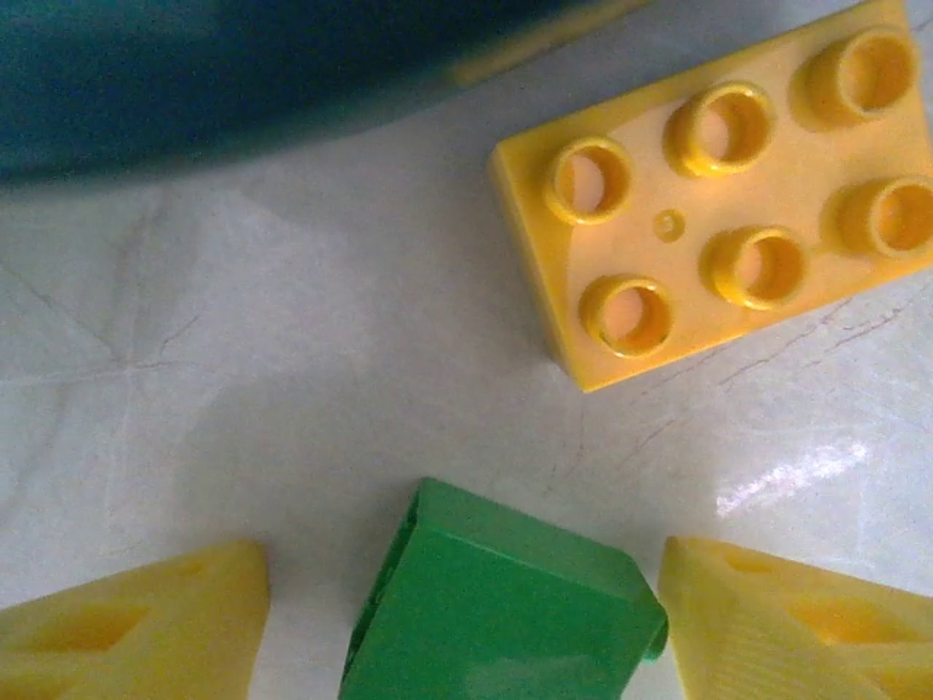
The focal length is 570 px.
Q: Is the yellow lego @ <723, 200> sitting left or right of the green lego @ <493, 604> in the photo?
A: right
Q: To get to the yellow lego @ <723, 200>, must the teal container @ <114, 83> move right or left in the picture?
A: right
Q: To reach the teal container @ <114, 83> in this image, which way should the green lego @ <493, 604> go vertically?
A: up
